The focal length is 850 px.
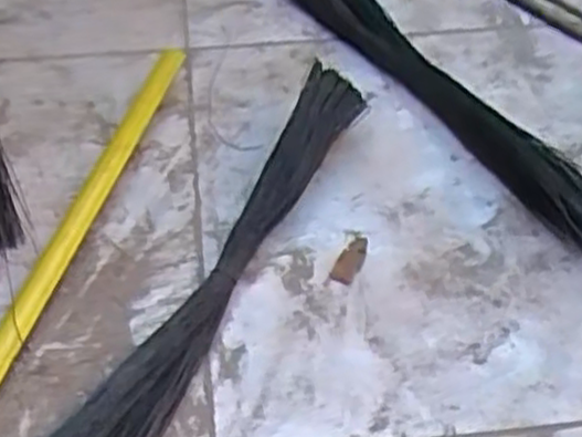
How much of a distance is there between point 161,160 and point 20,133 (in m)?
0.119

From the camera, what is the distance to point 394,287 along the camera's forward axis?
0.628 meters

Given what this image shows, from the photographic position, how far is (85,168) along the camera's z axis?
68.8cm

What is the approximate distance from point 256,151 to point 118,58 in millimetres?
173

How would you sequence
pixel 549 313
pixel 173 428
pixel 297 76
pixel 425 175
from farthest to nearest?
pixel 297 76, pixel 425 175, pixel 549 313, pixel 173 428

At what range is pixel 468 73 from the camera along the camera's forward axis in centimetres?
77.6

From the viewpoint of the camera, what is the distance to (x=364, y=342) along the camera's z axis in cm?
59.9

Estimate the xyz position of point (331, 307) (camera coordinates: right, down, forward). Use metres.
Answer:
(0.030, 0.065, 0.618)

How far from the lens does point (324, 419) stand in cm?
56.3

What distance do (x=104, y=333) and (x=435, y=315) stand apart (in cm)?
23.8

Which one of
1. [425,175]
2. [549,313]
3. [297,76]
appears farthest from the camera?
[297,76]

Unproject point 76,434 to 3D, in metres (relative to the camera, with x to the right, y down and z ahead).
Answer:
(-0.135, 0.136, 0.533)

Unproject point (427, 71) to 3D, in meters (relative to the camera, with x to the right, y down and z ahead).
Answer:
(0.123, -0.132, 0.766)

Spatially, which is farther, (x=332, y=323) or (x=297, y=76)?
(x=297, y=76)

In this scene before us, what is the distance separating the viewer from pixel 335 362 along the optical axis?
58.8 cm

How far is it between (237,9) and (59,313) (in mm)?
361

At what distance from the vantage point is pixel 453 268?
25.19 inches

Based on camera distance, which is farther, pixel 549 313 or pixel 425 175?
pixel 425 175

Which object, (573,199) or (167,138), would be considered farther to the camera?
(167,138)

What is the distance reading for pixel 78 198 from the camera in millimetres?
664

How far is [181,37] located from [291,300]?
0.311m

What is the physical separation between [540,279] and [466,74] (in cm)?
22.8

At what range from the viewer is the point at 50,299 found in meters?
0.613
